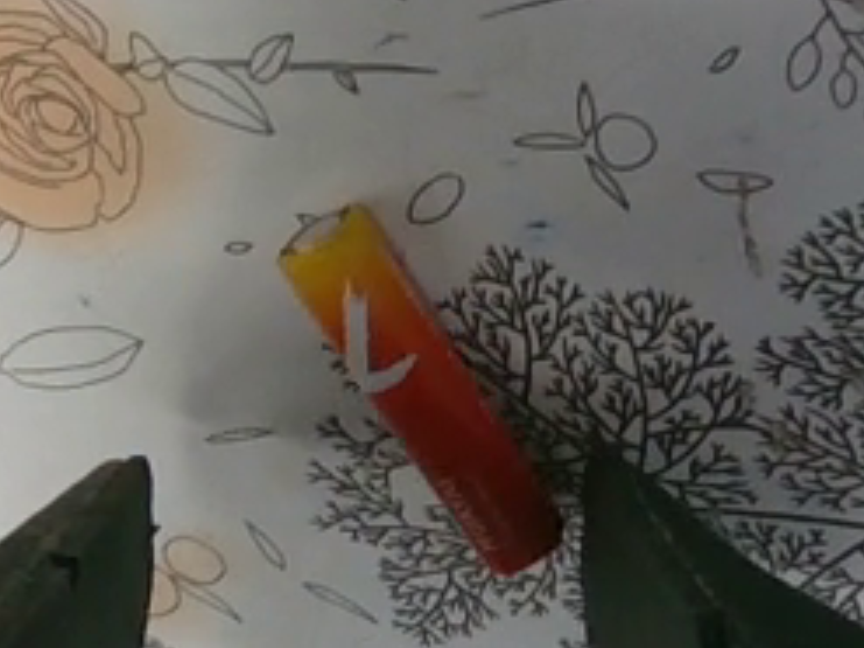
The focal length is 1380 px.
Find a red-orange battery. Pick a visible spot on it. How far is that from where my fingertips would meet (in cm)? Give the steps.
Where the fingertips would meet: pixel (366, 490), depth ≈ 14.9 cm
Red-orange battery: pixel (344, 264), depth ≈ 14.0 cm
Forward = object depth − fingertip depth = 14.0 − 14.9 = -0.9 cm
Right of the fingertips ≈ -0.2 cm
Down from the fingertips ≈ -2.4 cm
Straight-line distance = √(forward² + right² + down²) = √((-0.9)² + (-0.2)² + (-2.4)²) = 2.6 cm
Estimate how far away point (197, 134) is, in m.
0.142
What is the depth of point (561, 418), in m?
0.148
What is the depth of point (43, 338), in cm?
16.3
